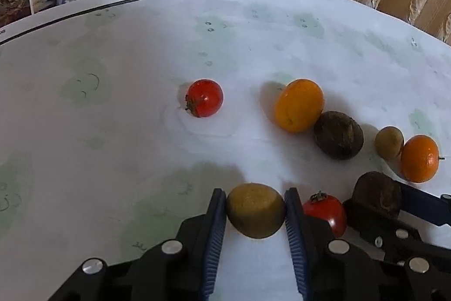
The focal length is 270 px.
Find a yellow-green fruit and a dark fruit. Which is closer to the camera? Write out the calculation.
Yellow-green fruit: pixel (254, 206), depth ≈ 11.2 cm
Dark fruit: pixel (339, 136), depth ≈ 18.9 cm
Depths: 11.2 < 18.9
Answer: yellow-green fruit
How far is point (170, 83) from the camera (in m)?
0.21
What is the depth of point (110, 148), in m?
0.16
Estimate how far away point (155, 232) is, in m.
0.13
